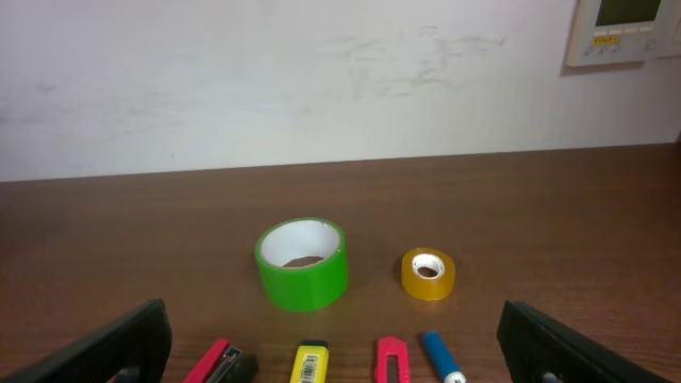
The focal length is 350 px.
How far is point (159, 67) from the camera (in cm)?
56.8
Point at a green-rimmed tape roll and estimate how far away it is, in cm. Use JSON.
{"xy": [303, 287], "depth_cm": 31.4}
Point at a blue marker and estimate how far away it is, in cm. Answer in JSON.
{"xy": [438, 354], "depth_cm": 26.4}
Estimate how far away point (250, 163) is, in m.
0.646
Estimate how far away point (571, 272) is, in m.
0.342
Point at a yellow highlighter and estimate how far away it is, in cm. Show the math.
Pixel: (311, 356)
Opposite edges: (295, 361), (327, 361)
Apparent size = 327 - 295 = 32 px
Actual size ≈ 2.5 cm
Distance = focal length · actual size / apparent size = 350 · 2.5 / 32 = 27.3 cm
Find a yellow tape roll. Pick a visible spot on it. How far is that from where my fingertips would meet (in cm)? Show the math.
Where the fingertips would meet: at (336, 317), depth ≈ 9.5 cm
Yellow tape roll: at (431, 287), depth ≈ 32.2 cm
Forward = object depth - fingertip depth = 32.2 - 9.5 = 22.7 cm
Right of the fingertips ≈ 8.8 cm
Down from the fingertips ≈ 5.6 cm
Distance = √(forward² + right² + down²) = √(22.7² + 8.8² + 5.6²) = 25.0 cm
